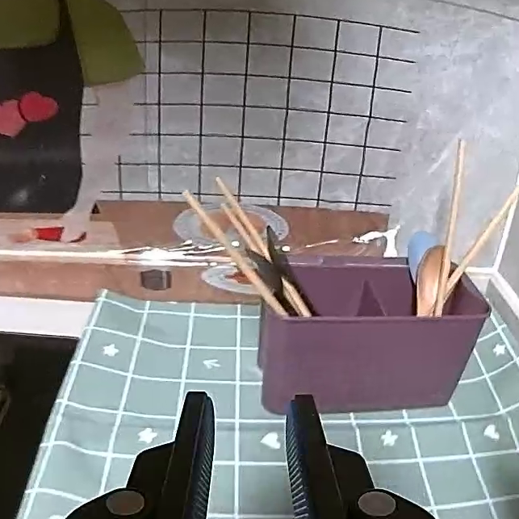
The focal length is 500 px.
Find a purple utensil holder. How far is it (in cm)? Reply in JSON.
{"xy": [362, 356], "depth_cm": 38.2}
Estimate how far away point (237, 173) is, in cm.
48.6
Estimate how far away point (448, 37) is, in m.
0.412
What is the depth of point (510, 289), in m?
0.505
